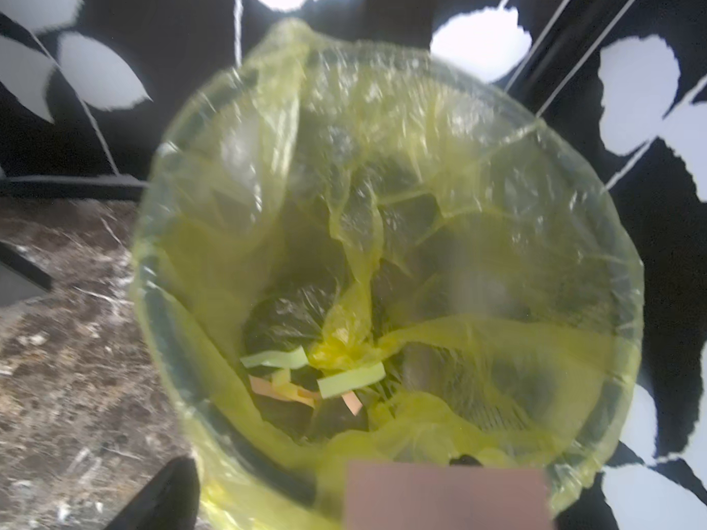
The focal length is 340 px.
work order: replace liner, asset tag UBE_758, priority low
Please tell me the depth of the pink sticky note near <448, 513> as seen from the camera. 76 mm
From this vantage point, how far off is the spot at <31, 101>? 338 mm
Distance to the spot at <691, 454> exceeds distance to the yellow-lined bin near <576, 214> by how much? 58 mm
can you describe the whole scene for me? a round bin lined with a thin, see-through yellow bag is seen from above, with a few small green and orange paper pieces inside. a plain pinkish piece is at the bottom edge of the view, in front of the bin. behind it is a black surface with a white leaf pattern, and the floor on the left is a mottled brown.
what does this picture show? it's a view down into a round bin with a yellow plastic liner and a few scraps of coloured paper in it.
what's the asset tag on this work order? UBE_758
The spot at <691, 454> to the yellow-lined bin near <576, 214>, how far? 193 mm
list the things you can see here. bin, yellow liner, paper scraps, pinkish piece, leaf-patterned backdrop, brown floor
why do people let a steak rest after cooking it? resting helps the meat hold on to its juices when you cut it.
